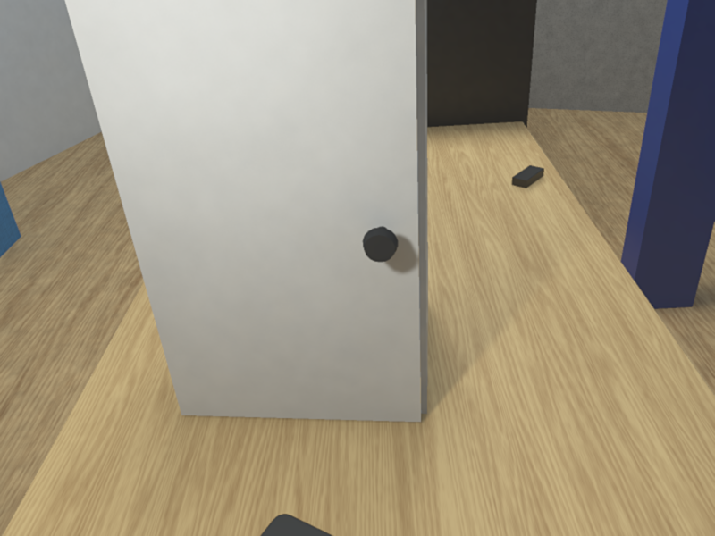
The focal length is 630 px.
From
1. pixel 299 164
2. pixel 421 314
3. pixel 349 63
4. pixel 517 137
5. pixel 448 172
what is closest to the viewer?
pixel 349 63

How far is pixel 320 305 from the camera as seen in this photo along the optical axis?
0.546 metres

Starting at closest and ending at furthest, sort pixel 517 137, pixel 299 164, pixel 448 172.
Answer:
pixel 299 164 < pixel 448 172 < pixel 517 137

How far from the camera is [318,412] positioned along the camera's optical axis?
613mm

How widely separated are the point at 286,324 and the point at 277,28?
0.829ft

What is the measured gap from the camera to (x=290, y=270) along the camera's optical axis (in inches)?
20.87

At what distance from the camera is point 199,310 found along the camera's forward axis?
1.845ft

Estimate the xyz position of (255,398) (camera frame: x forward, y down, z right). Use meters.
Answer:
(0.612, 0.128, -0.100)

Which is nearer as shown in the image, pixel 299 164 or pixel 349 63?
pixel 349 63

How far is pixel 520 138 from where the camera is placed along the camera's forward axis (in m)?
1.260

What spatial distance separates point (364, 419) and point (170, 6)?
1.307 ft

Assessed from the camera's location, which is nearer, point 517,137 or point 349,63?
point 349,63

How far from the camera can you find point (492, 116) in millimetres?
1344

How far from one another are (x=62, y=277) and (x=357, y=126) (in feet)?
7.354

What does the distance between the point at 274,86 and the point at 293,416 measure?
326mm

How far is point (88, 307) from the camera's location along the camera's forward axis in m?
2.196

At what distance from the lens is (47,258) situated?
2529 mm

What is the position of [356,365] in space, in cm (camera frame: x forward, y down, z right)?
(57.7, 9.0, -0.1)

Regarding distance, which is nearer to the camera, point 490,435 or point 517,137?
point 490,435

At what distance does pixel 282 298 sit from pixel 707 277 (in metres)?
2.006

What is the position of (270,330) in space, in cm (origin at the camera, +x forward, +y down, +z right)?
(56.6, 5.6, -7.9)

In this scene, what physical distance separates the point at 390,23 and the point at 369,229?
0.514 ft

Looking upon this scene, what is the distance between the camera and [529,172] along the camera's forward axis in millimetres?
1072
